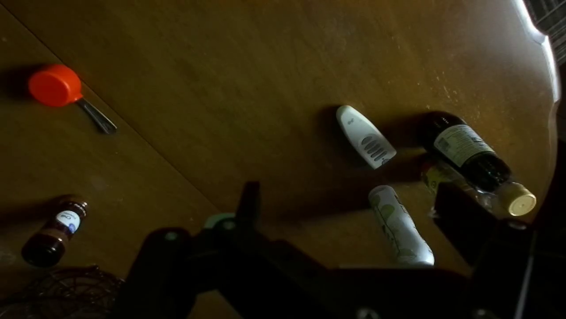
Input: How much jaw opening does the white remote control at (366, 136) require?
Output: Roughly 0.048 m.
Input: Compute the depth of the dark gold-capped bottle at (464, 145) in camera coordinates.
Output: The dark gold-capped bottle at (464, 145) sits about 0.455 m away.
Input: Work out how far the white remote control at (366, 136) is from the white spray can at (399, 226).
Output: Estimated: 0.155 m.
